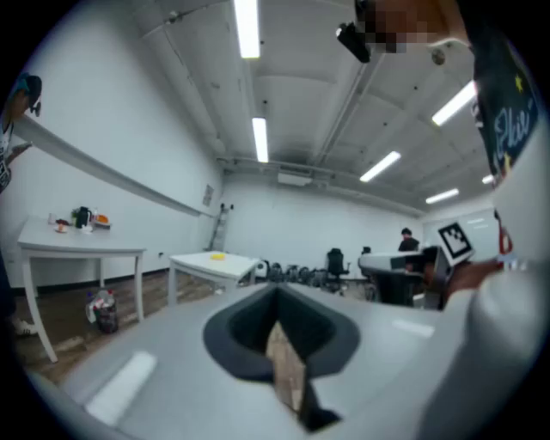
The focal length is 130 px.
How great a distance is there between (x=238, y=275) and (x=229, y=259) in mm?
521

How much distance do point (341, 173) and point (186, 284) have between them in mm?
4326

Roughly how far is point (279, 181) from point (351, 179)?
2.501 metres

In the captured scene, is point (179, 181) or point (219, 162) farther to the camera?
point (219, 162)

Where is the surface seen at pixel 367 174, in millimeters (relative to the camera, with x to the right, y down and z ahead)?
(2226, -1108, 2713)

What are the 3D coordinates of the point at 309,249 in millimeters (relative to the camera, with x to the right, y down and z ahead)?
(1018, 923, 3871)

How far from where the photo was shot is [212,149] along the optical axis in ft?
10.014

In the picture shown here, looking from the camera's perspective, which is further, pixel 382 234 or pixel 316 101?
pixel 382 234

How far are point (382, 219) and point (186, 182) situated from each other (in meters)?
6.285

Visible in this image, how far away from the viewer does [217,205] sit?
13.066ft

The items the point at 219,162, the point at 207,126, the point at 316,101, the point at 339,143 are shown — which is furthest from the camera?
the point at 219,162

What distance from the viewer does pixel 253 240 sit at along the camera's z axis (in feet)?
12.630

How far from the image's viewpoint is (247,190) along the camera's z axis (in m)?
4.140

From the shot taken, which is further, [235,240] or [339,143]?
[235,240]

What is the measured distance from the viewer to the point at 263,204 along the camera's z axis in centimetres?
407.5

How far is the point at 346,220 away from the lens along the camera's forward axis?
13.447 feet

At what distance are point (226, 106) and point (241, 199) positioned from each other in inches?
103.81

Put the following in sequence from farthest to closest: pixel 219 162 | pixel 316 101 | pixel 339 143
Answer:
pixel 219 162
pixel 339 143
pixel 316 101

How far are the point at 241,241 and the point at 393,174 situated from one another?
543.2 cm

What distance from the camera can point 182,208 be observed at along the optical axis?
2.480 m

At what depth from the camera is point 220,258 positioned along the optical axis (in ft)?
3.909

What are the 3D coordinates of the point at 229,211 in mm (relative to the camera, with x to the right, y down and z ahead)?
(-1465, -250, 3901)

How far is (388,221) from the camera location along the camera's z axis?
4.160 meters
